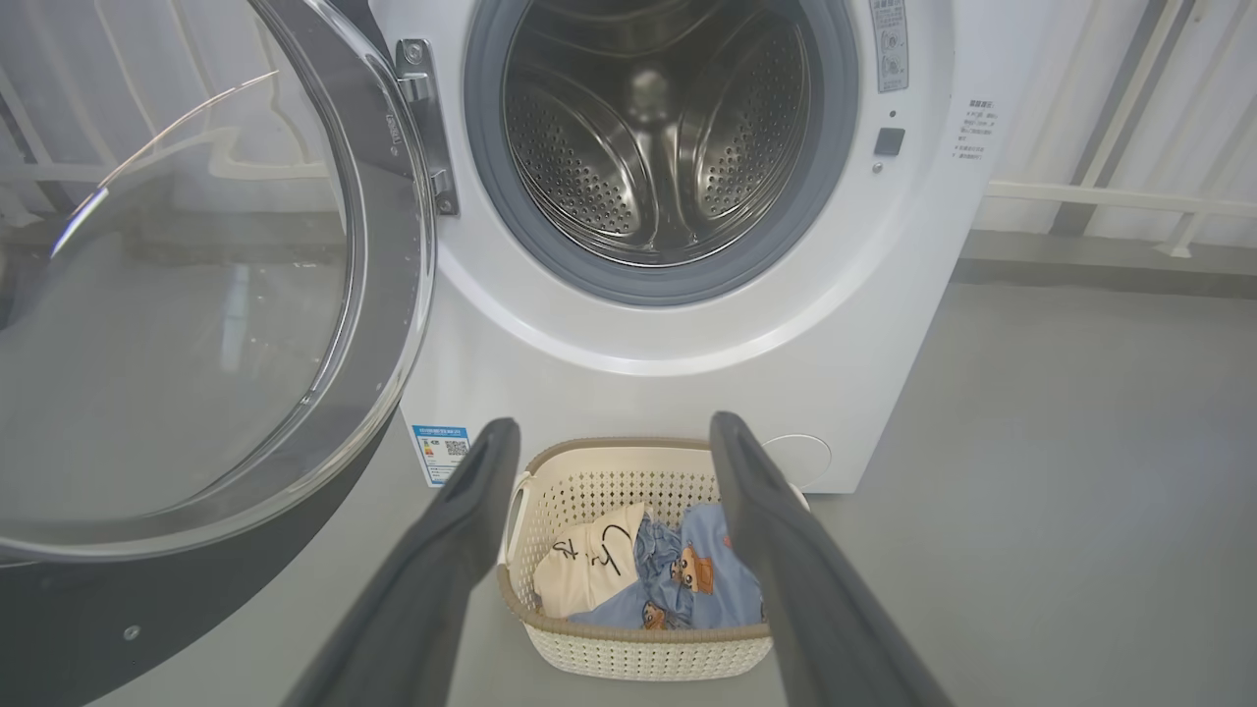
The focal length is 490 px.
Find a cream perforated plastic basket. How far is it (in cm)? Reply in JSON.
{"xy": [586, 477], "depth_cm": 57.5}
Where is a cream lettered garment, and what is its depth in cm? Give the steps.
Position in the image: (586, 568)
Opposite edges: (581, 524), (607, 599)
Size in the image = sqrt((607 - 581)**2 + (599 - 524)**2) = 79 px
Physical size ~ 8.4 cm
Distance = focal length * physical size / size in the image = 490 * 8.4 / 79 = 52.1 cm
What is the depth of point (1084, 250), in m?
1.297
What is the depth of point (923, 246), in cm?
44.5
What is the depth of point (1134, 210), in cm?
129.7
